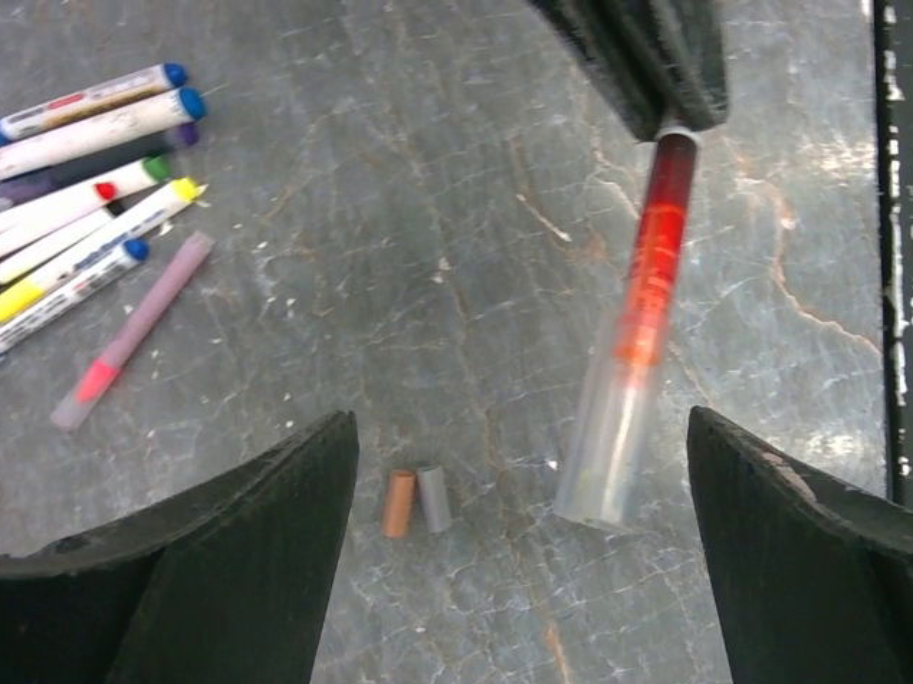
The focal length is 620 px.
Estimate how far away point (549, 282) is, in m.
0.301
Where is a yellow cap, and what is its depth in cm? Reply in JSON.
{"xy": [22, 293], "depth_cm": 30.4}
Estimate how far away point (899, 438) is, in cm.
29.5
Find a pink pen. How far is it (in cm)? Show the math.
Location: (98, 380)
Endpoints: (60, 426), (208, 235)
Span in the image = √((208 − 60)² + (426 − 235)²) = 242 px
Actual span ≈ 12.4 cm
Depth = focal length × actual span / span in the image = 620 × 12.4 / 242 = 31.8 cm
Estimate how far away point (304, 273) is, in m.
0.306
